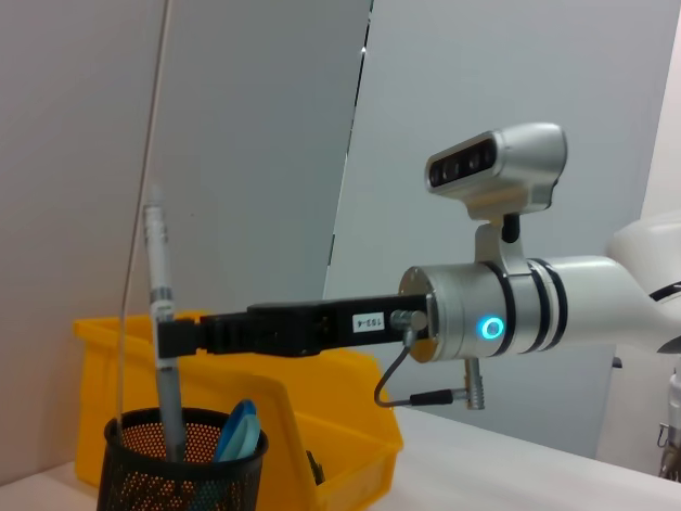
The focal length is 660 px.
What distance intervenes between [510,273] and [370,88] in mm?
579

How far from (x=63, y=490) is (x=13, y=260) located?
0.557ft

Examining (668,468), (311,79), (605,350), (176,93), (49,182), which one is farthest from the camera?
(668,468)

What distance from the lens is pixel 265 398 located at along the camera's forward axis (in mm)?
409

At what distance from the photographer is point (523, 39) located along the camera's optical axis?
0.869 m

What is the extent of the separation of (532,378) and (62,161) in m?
0.663

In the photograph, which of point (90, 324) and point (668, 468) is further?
point (668, 468)

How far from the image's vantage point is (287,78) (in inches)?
28.90

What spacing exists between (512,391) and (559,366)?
0.228ft

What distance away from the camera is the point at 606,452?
8.342 ft

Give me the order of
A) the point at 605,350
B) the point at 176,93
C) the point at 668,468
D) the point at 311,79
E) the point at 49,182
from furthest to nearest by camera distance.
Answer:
the point at 668,468 → the point at 605,350 → the point at 311,79 → the point at 176,93 → the point at 49,182

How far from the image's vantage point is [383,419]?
51.4cm

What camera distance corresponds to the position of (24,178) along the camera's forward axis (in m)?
0.443

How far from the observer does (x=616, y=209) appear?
0.875 metres

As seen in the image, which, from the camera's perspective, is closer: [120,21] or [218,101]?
[120,21]

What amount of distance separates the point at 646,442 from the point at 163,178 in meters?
2.416

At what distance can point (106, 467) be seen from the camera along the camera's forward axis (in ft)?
1.042

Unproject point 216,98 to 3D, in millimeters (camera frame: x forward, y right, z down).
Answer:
(619, -116, -147)

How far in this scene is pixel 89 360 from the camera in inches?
18.96

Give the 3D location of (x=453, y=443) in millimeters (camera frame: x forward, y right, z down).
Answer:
(737, 125, 208)

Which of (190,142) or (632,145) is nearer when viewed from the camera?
(190,142)

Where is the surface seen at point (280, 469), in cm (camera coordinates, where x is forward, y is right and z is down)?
(40.4, -3.7, 13.0)

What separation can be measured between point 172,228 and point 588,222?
0.554 m
